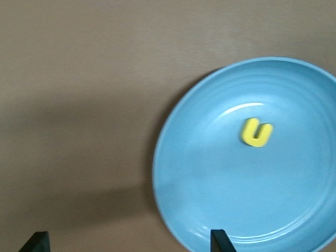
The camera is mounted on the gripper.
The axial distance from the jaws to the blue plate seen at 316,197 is 99 millimeters.
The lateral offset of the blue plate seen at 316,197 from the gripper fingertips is 176 millimeters to the right.
